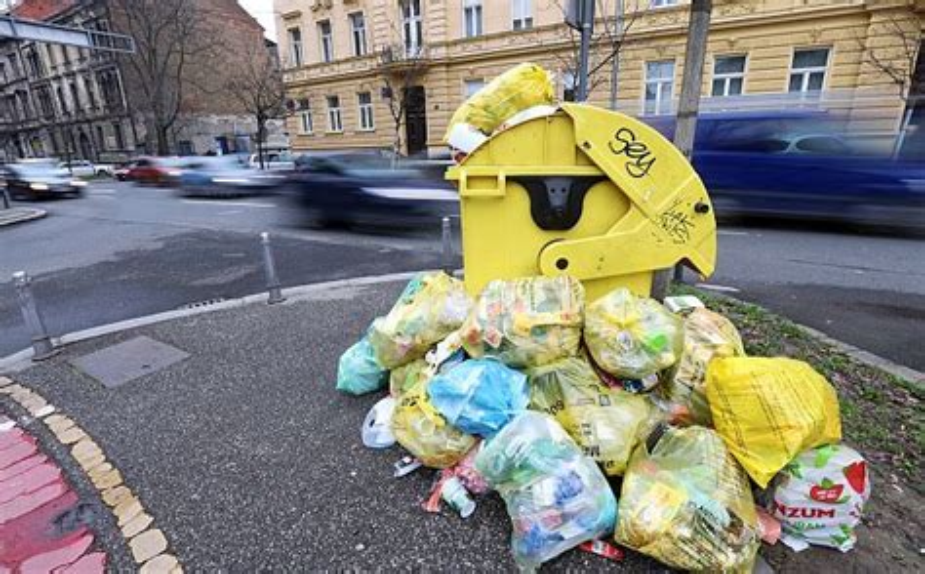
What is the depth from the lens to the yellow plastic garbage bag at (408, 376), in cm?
276.9
